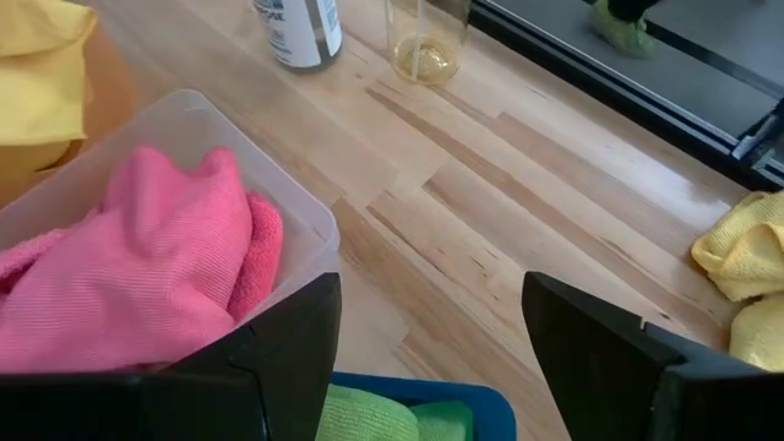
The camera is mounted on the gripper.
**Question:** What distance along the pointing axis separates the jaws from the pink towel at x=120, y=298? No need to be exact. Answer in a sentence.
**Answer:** The along-axis distance from the fingertips to the pink towel at x=120, y=298 works out to 100 millimetres.

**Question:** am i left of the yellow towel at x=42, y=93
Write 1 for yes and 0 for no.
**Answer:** 0

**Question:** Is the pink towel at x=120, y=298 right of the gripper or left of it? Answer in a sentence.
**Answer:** To reach the pink towel at x=120, y=298, the hand has to go left.

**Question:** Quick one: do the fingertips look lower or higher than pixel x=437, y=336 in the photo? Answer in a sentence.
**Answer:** The fingertips are higher in the photo.

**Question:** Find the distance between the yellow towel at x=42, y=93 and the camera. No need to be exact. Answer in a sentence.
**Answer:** Measured from the camera, the yellow towel at x=42, y=93 is 298 millimetres away.

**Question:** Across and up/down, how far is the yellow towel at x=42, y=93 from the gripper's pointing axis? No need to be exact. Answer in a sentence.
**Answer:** The in-plane displacement from the gripper axis to the yellow towel at x=42, y=93 amounts to 281 millimetres to the left and 42 millimetres up.

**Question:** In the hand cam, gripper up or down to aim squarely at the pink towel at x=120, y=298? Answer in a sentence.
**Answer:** To face the pink towel at x=120, y=298 head-on, the arm should shift in its camera frame down.

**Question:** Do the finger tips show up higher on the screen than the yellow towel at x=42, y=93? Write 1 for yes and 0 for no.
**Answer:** 0.

